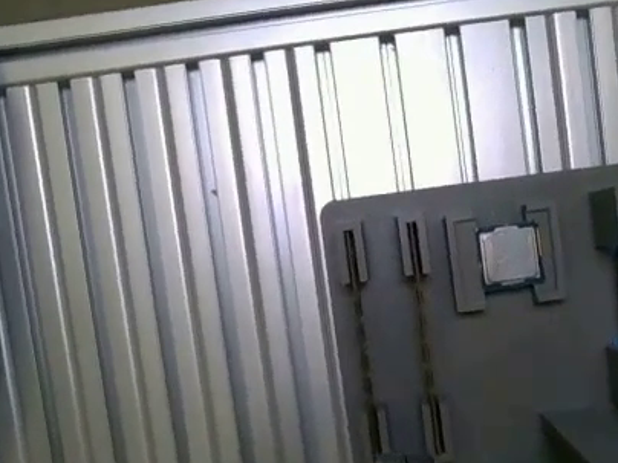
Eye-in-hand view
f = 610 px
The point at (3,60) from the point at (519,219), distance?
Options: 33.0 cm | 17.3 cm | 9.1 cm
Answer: 33.0 cm
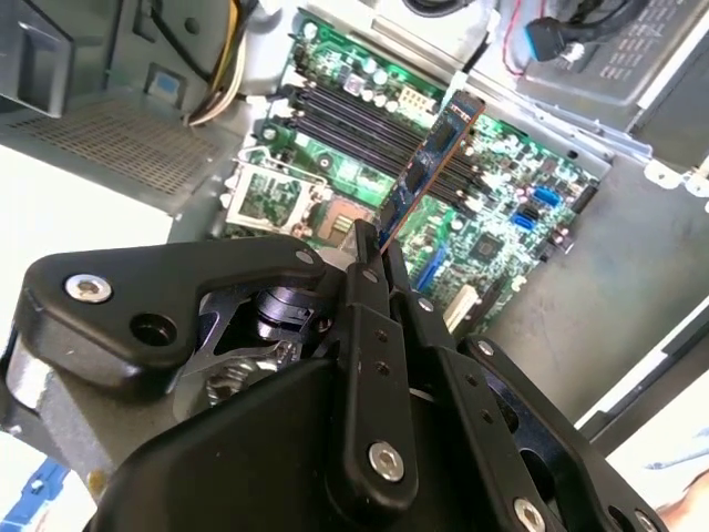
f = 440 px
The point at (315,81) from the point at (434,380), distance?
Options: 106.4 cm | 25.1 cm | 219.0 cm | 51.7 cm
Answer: 25.1 cm
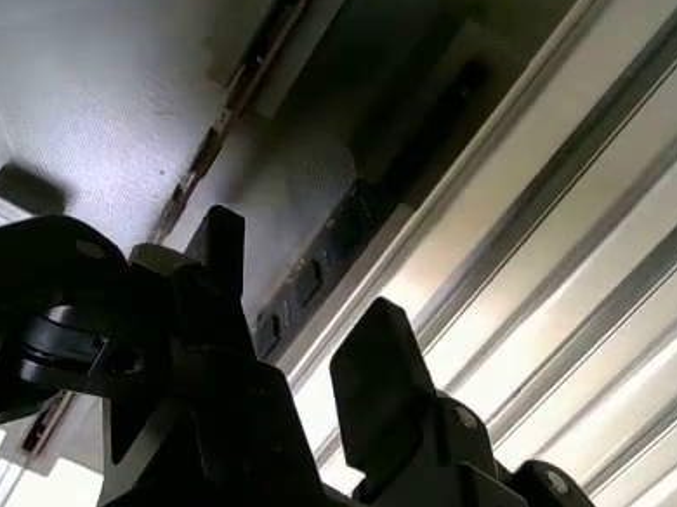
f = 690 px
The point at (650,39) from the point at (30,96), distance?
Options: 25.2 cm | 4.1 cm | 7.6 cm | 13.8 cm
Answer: 13.8 cm
